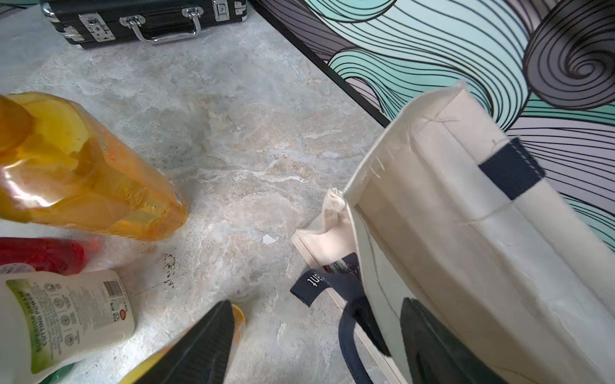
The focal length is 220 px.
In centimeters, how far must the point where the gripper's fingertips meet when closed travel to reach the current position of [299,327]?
26.2

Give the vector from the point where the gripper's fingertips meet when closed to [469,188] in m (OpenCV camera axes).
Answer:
(0.138, -0.052, 0.096)

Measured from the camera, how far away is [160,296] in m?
0.30

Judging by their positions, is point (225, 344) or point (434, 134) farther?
point (434, 134)

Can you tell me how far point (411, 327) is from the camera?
0.09 meters

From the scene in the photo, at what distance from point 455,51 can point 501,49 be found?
0.06 metres

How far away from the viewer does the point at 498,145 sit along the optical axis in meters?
0.17

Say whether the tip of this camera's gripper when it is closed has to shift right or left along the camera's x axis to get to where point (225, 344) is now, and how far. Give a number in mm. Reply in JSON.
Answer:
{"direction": "left", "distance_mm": 39}

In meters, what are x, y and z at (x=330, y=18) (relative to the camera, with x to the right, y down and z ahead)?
(0.034, -0.314, 0.423)

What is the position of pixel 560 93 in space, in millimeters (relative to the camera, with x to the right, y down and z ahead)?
(324, -118, 281)

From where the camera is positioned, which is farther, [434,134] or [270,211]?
[270,211]

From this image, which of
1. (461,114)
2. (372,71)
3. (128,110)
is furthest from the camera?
(372,71)

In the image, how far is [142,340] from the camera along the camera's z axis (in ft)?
0.92

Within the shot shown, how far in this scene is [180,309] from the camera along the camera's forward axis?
297mm

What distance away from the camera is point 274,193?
0.37m

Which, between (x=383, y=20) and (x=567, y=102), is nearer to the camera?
(x=567, y=102)

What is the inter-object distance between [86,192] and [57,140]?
1.41 inches

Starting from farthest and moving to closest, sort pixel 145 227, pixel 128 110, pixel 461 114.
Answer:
pixel 128 110
pixel 145 227
pixel 461 114

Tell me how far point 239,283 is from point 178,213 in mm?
126

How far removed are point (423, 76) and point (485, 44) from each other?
92mm

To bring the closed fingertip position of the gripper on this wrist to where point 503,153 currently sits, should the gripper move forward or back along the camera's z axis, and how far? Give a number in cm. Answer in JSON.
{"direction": "forward", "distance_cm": 7.7}

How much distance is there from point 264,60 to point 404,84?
0.28 metres

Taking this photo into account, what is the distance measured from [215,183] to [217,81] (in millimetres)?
192

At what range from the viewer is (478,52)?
0.31 meters

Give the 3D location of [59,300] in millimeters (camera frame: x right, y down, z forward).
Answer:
(-229, 93, 195)

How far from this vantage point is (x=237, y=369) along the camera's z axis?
28.9 cm

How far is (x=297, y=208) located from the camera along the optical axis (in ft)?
1.21
